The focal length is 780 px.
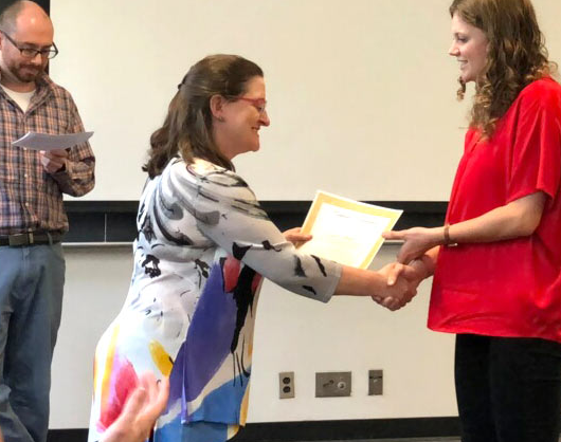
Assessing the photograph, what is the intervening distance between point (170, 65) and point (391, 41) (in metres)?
0.96

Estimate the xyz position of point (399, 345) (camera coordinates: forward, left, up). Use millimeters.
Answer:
(3558, -534, -558)

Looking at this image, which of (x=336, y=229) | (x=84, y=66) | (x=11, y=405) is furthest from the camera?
(x=84, y=66)

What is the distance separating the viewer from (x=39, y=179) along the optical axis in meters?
2.54

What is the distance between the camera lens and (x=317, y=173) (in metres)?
3.38

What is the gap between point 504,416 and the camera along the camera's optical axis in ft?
5.57

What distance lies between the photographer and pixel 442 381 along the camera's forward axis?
11.8 feet

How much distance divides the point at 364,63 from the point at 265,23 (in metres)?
0.46

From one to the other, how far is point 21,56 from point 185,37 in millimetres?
887

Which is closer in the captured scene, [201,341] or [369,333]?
[201,341]

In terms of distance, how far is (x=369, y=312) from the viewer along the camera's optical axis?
11.6ft

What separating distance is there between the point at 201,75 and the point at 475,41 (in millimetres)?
613

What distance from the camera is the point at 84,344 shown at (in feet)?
10.9

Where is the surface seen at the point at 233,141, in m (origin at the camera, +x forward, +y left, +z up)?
(1.74, 0.11, 0.18)

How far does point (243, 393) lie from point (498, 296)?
0.59 metres

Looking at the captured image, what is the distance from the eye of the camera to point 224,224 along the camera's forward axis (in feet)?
5.28

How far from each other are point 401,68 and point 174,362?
2.18 m

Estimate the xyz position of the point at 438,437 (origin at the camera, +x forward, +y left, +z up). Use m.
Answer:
(3.59, -0.71, -0.98)

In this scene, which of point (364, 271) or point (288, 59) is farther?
point (288, 59)

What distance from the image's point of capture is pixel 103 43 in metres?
3.18

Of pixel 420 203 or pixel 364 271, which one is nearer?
pixel 364 271

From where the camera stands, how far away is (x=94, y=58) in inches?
125

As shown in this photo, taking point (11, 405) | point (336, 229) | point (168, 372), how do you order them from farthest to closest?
point (11, 405) > point (336, 229) > point (168, 372)
